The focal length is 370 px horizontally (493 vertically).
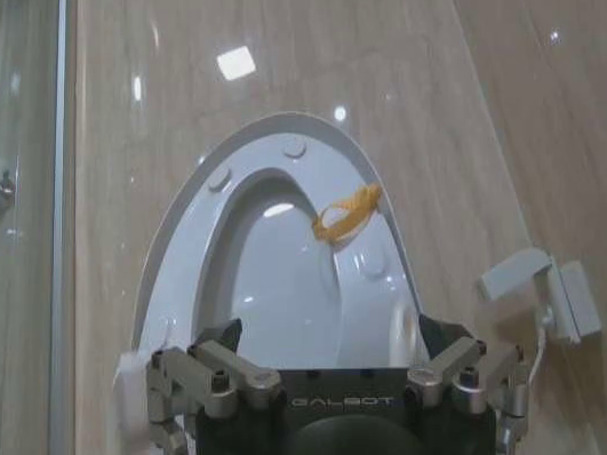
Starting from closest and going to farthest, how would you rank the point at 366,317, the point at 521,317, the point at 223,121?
the point at 366,317 → the point at 521,317 → the point at 223,121

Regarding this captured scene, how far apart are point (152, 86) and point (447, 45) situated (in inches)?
32.83

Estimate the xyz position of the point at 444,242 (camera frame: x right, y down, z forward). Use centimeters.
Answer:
(32.5, 2.6, 84.1)

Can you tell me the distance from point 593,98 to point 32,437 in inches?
46.86

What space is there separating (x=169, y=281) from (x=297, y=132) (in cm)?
25.8

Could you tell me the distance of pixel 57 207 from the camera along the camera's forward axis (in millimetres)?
998

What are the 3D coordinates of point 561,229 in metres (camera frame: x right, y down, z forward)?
(0.501, 0.002, 0.692)

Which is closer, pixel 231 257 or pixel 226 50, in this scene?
pixel 231 257

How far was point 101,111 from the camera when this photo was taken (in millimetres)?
1082

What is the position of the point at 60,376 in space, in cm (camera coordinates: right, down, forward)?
(-57.7, 26.5, 90.2)

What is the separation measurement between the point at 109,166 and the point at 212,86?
333 mm

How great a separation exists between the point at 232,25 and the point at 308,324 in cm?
79.8

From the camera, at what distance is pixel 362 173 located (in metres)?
0.52

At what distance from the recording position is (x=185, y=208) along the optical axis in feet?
1.95

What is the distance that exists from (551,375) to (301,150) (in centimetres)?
63.8

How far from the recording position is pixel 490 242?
2.697 feet

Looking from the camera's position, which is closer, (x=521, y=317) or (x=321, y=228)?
(x=321, y=228)

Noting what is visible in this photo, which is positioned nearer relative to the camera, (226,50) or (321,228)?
(321,228)

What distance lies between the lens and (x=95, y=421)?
2.910 ft

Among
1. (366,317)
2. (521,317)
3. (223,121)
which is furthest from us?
(223,121)

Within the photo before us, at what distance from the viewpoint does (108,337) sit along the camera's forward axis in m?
0.94

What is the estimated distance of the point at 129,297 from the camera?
94.7 cm

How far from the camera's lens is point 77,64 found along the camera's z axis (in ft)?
3.70
